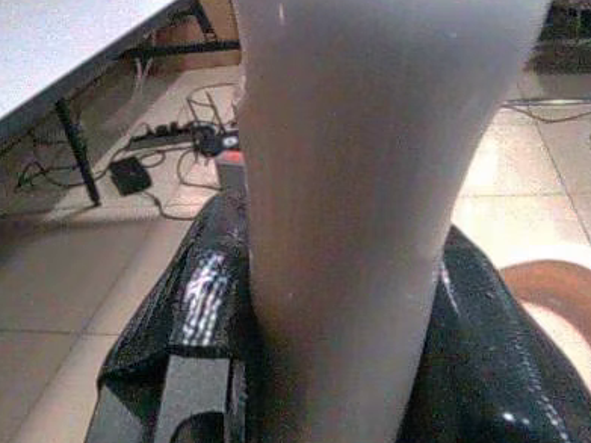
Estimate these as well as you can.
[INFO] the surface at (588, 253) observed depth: 24.1 inches
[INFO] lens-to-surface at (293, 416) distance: 2.8 inches
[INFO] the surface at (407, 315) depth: 2.4 inches
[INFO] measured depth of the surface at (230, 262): 2.6 inches
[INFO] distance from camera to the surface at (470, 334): 2.5 inches
